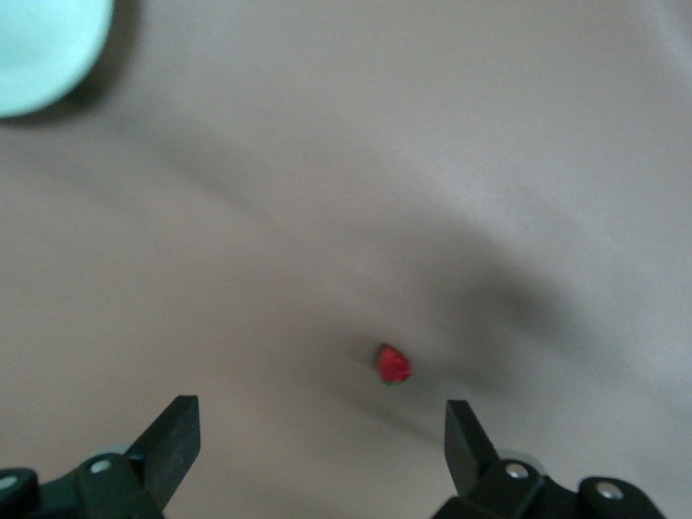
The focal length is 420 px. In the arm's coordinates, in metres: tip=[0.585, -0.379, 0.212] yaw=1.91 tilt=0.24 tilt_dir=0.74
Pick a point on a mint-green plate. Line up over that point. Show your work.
Mint-green plate: pixel (51, 38)
Going straight down, the gripper lands at: (313, 259)
Gap right in the picture ≈ -0.174 m
Gap up in the picture ≈ 0.174 m
Picture right, in the arm's axes = (cos(yaw), sin(yaw)) = (cos(1.91), sin(1.91)) = (-0.333, 0.943)
Picture up, in the arm's axes = (-sin(yaw), cos(yaw)) = (-0.943, -0.333)
Move = gap right × picture right + gap up × picture up = -0.174 × (-0.333, 0.943) + 0.174 × (-0.943, -0.333) = (-0.106, -0.222) m
Target = tip + move = (0.585, -0.379) + (-0.106, -0.222) = (0.479, -0.601) m
Length of the move = √((-0.106)² + (-0.222)²) = 0.246 m
Lined up already (within 0.02 m)? 0.246 ≥ 0.02, so no
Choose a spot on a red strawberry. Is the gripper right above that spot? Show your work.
Red strawberry: pixel (393, 364)
Going straight down, the gripper lands at: (313, 259)
Gap right in the picture ≈ 0.069 m
Gap up in the picture ≈ -0.103 m
Picture right, in the arm's axes = (cos(yaw), sin(yaw)) = (cos(1.91), sin(1.91)) = (-0.333, 0.943)
Picture up, in the arm's axes = (-sin(yaw), cos(yaw)) = (-0.943, -0.333)
Move = gap right × picture right + gap up × picture up = 0.069 × (-0.333, 0.943) + (-0.103) × (-0.943, -0.333) = (0.074, 0.099) m
Target = tip + move = (0.585, -0.379) + (0.074, 0.099) = (0.659, -0.280) m
Length of the move = √(0.074² + 0.099²) = 0.124 m
Lined up (within 0.02 m)? 0.124 ≥ 0.02, so no
